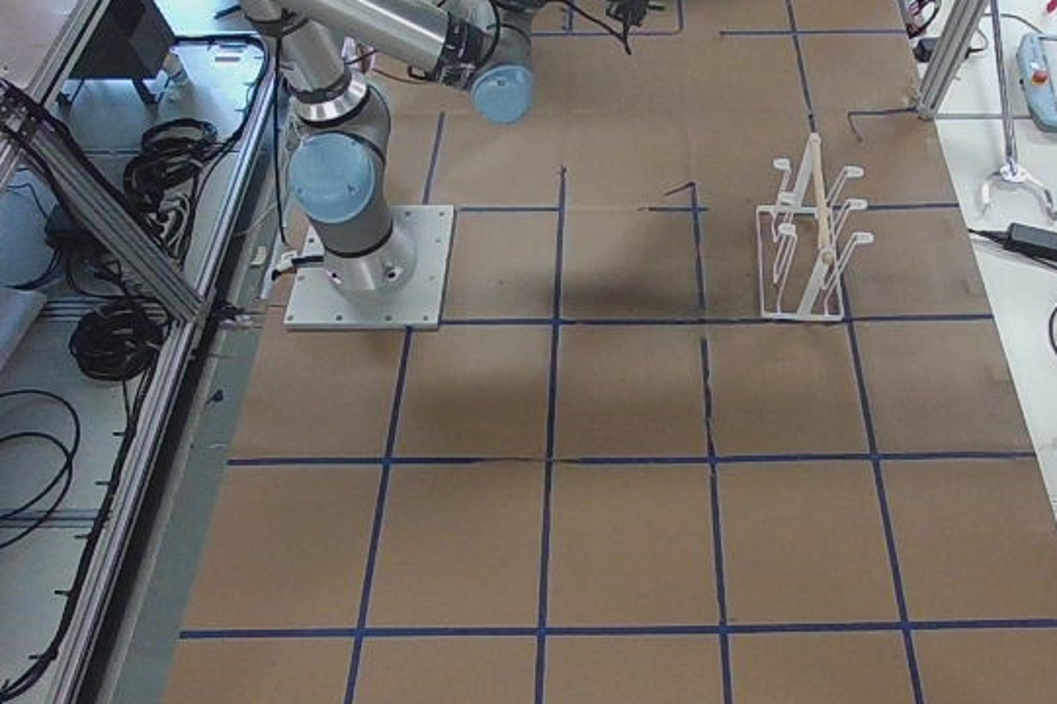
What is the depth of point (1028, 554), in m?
0.983
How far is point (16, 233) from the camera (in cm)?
209.9
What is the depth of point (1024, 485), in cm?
103.1
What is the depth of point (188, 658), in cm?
93.2
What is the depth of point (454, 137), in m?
1.391
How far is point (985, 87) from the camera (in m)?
1.552
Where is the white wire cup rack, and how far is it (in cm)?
(802, 259), 122.8 cm
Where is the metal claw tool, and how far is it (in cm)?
(1011, 173), 141.2 cm
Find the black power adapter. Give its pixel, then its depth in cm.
(1026, 237), 133.2 cm
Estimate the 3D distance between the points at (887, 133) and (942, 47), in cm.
16.9
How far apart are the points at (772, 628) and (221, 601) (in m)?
0.734
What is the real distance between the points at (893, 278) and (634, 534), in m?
0.619
